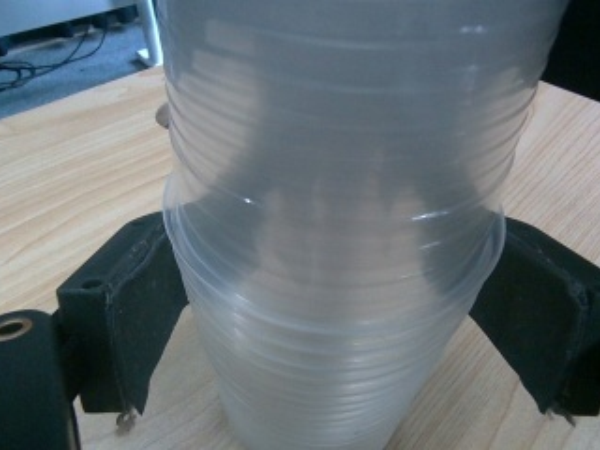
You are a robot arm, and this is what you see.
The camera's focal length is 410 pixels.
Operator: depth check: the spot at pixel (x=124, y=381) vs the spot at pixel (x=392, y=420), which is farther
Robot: the spot at pixel (x=392, y=420)
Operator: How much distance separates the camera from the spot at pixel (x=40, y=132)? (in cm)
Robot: 28.0 centimeters
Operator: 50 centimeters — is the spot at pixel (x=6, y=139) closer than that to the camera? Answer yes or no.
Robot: yes
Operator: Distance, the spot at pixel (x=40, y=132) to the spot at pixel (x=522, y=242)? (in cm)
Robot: 30.8 centimeters
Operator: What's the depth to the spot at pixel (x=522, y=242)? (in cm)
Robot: 8.7 centimeters
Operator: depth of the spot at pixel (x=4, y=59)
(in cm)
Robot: 164.3 centimeters
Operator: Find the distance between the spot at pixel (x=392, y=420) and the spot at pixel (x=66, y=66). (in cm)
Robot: 193.6 centimeters
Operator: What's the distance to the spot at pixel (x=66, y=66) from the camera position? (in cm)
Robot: 163.0 centimeters
